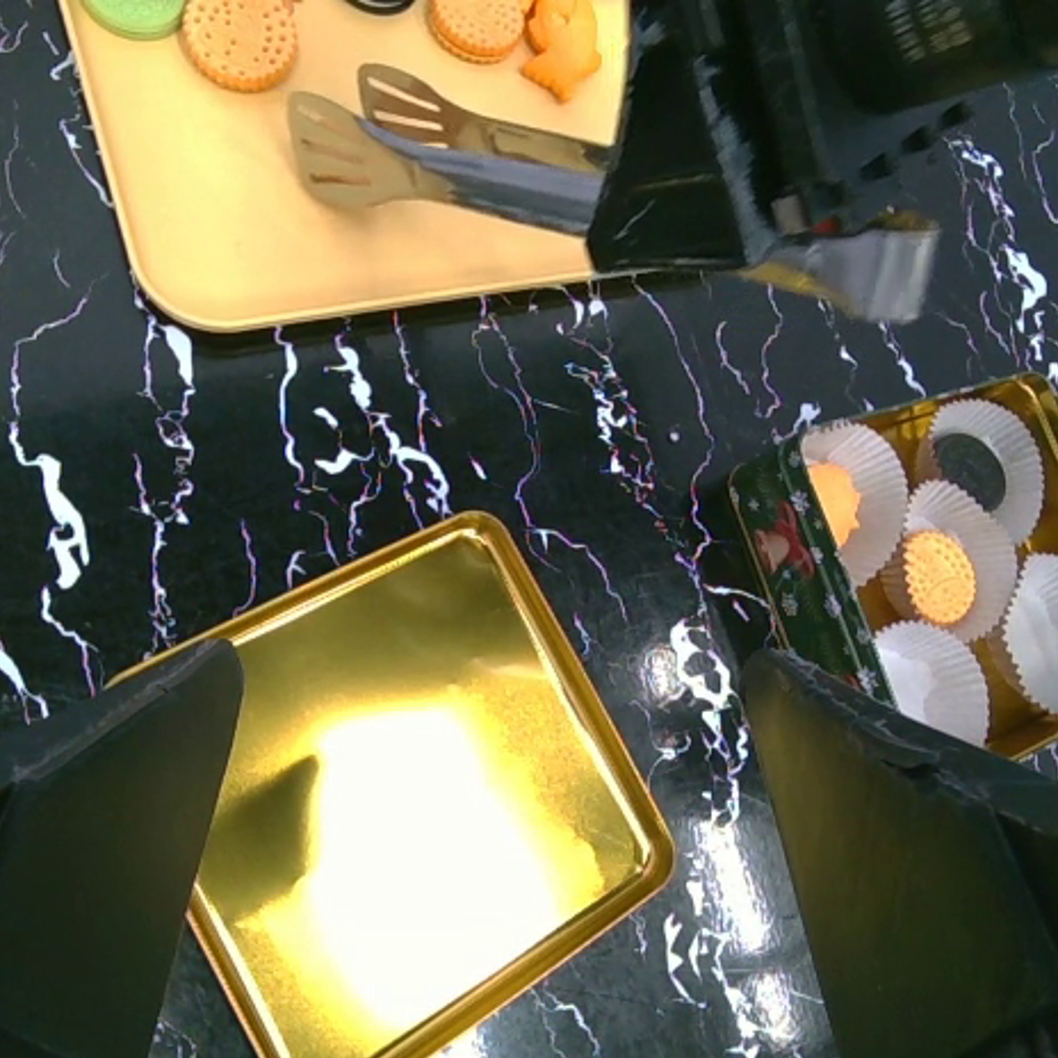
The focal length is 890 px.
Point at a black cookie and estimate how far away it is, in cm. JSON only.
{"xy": [970, 466], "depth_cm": 45.7}
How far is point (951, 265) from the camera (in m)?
0.521
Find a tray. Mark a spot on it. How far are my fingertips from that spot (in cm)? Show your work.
Where the fingertips would meet: pixel (493, 671), depth ≈ 14.9 cm
Tray: pixel (438, 819), depth ≈ 35.0 cm
Forward = object depth - fingertip depth = 35.0 - 14.9 = 20.1 cm
Right of the fingertips ≈ -2.4 cm
Down from the fingertips ≈ 8.5 cm
Total distance = √(forward² + right² + down²) = √(20.1² + (-2.4)² + 8.5²) = 22.0 cm
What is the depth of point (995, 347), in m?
0.517
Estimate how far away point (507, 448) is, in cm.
39.9
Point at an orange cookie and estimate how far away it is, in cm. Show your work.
Pixel: (240, 44)
Edge pixels: (185, 45), (297, 45)
Apparent size = 297 - 185 = 112 px
Actual size ≈ 4.8 cm
Distance from the camera = focal length × actual size / apparent size = 890 × 4.8 / 112 = 38.1 cm
